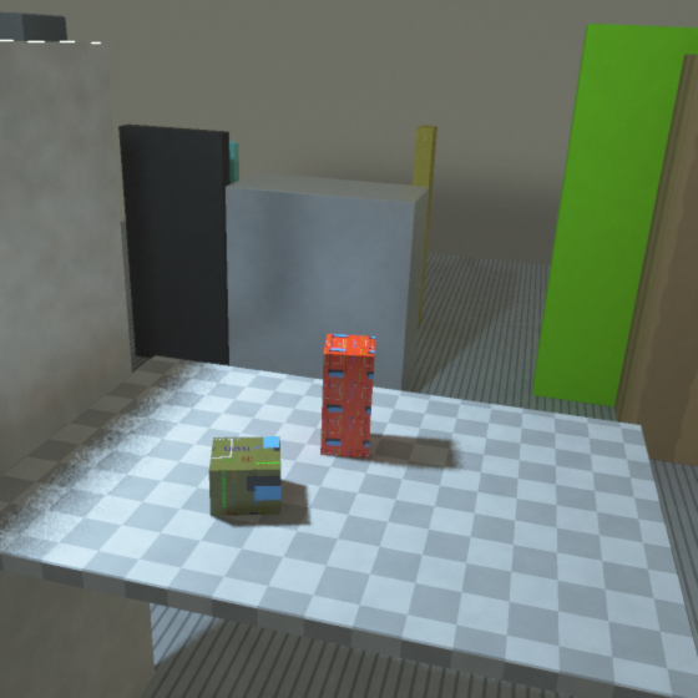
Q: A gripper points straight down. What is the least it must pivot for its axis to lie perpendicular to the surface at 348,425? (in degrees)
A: 90
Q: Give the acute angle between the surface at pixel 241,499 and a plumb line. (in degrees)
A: 0
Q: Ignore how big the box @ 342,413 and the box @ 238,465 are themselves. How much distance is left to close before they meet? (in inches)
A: 3.6
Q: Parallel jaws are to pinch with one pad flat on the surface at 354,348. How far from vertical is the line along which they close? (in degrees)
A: 1
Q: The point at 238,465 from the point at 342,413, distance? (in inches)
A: 8.0
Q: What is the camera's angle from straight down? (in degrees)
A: 68
